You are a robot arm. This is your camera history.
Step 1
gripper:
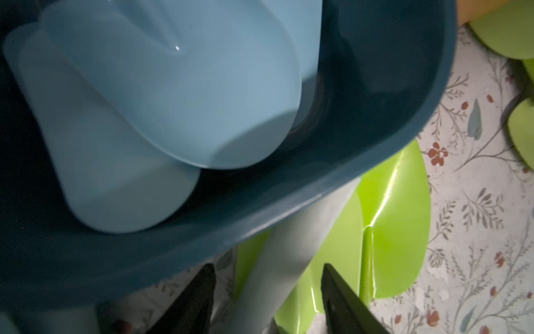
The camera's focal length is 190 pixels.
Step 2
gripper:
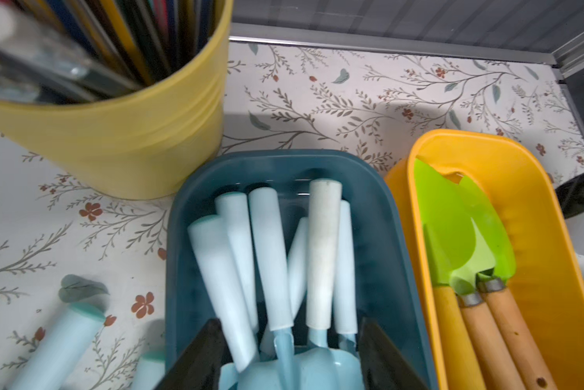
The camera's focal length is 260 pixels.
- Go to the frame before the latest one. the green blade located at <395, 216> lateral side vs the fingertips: Right
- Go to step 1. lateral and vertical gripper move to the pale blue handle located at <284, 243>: Right 0.8 centimeters and up 2.0 centimeters
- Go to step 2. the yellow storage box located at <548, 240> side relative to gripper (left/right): Right
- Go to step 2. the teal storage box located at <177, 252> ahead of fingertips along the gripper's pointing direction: 6.1 centimeters
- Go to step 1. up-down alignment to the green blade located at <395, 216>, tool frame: Up 0.5 centimeters
